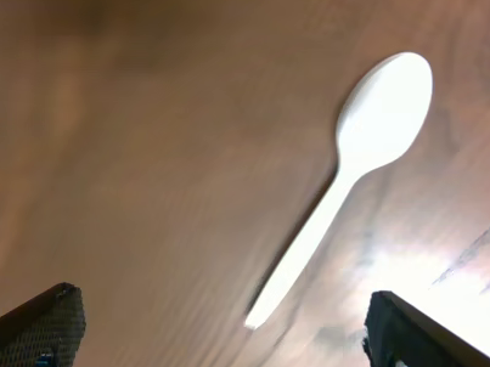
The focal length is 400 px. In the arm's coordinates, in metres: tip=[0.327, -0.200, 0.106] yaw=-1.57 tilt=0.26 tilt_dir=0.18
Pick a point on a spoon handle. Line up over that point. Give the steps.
Spoon handle: at (297, 255)
Spot straight below the gripper: (234, 202)
Gap right in the image: about 0.035 m
Gap up in the image: about -0.030 m
Image right, in the arm's axes = (cos(yaw), sin(yaw)) = (cos(-1.57), sin(-1.57)) = (0.001, -1.000)
Image up, in the arm's axes = (-sin(yaw), cos(yaw)) = (1.000, 0.001)
Move = gap right * image right + gap up * image up = 0.035 * (0.001, -1.000) + (-0.030) * (1.000, 0.001) = (-0.030, -0.035) m
Target = tip + move = (0.327, -0.200) + (-0.030, -0.035) = (0.297, -0.235) m
Distance to move = sqrt((-0.030)^2 + (-0.035)^2) = 0.046 m
Lined up before moving (within 0.02 m)? 0.046 >= 0.02, so no
